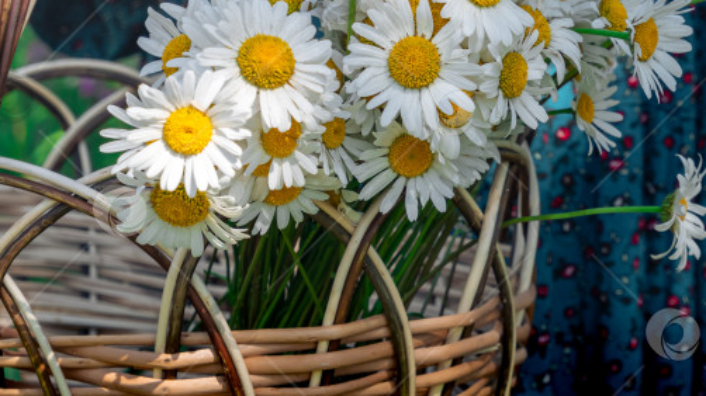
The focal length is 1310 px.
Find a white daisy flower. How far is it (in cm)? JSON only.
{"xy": [180, 132], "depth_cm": 50.7}
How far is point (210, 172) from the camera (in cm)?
50.6
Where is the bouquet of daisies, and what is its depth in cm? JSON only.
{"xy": [401, 63], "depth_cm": 52.9}
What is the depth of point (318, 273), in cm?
60.4
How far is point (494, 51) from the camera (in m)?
0.54
